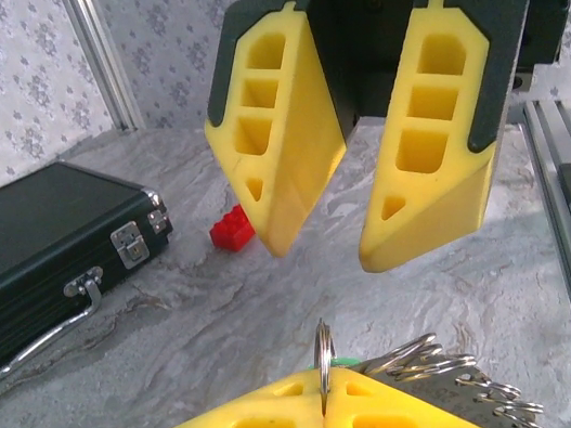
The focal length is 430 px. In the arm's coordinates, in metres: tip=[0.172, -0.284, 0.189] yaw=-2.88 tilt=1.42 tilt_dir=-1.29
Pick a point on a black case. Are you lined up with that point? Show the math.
Black case: pixel (51, 240)
Going straight down, the gripper lands: below the image
Offset right in the image ~ -0.242 m
Offset up in the image ~ 0.237 m
Image right, in the arm's axes = (cos(yaw), sin(yaw)) = (cos(-2.88), sin(-2.88)) = (-0.966, -0.259)
Image up, in the arm's axes = (-sin(yaw), cos(yaw)) = (0.259, -0.966)
Move = offset right * image right + offset up * image up = -0.242 * (-0.966, -0.259) + 0.237 * (0.259, -0.966) = (0.295, -0.166) m
New position = tip + move = (0.172, -0.284) + (0.295, -0.166) = (0.467, -0.450) m
Distance to move = sqrt(0.295**2 + (-0.166)**2) = 0.338 m
Lined up (within 0.02 m)? 0.338 >= 0.02, so no
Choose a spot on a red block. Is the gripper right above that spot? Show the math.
Red block: pixel (234, 231)
Going straight down, the gripper lands: below the image
Offset right in the image ~ -0.102 m
Offset up in the image ~ 0.294 m
Image right, in the arm's axes = (cos(yaw), sin(yaw)) = (cos(-2.88), sin(-2.88)) = (-0.966, -0.259)
Image up, in the arm's axes = (-sin(yaw), cos(yaw)) = (0.259, -0.966)
Move = offset right * image right + offset up * image up = -0.102 * (-0.966, -0.259) + 0.294 * (0.259, -0.966) = (0.175, -0.258) m
New position = tip + move = (0.172, -0.284) + (0.175, -0.258) = (0.347, -0.542) m
Distance to move = sqrt(0.175**2 + (-0.258)**2) = 0.312 m
Lined up (within 0.02 m)? 0.312 >= 0.02, so no
